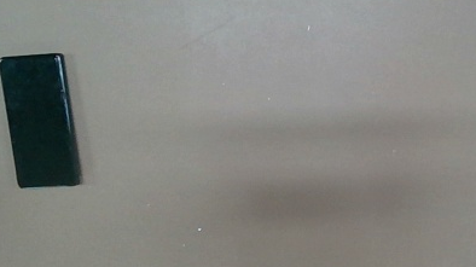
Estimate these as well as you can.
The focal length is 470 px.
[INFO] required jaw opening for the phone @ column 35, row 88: 3.0 in
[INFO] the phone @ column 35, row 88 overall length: 6.1 in
